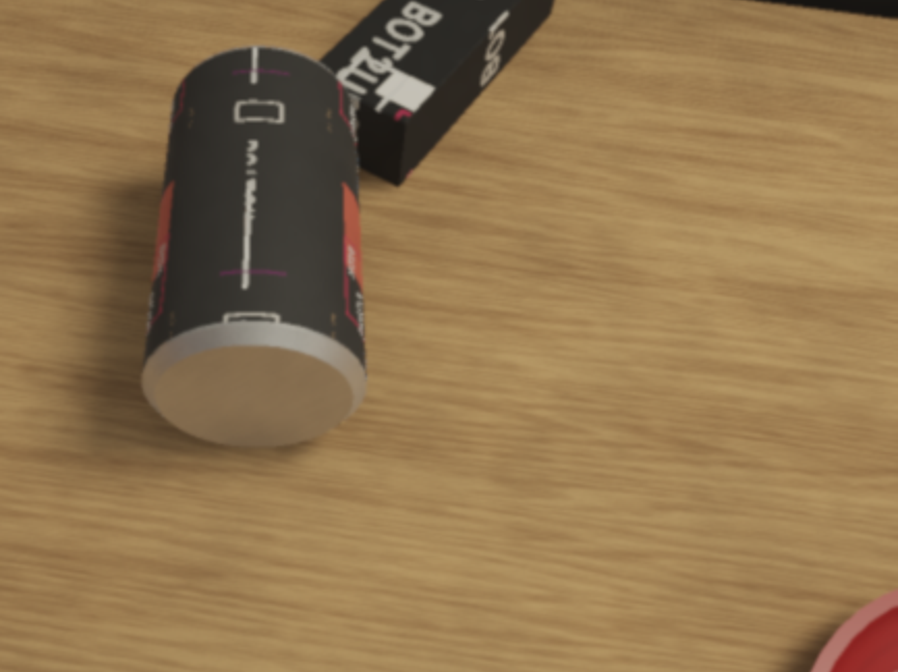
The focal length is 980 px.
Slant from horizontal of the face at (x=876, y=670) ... 31 degrees
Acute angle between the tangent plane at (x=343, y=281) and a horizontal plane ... 53 degrees
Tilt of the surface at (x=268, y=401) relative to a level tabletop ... 90 degrees
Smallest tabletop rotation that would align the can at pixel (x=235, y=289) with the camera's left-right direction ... 85 degrees
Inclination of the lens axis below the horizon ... 54 degrees
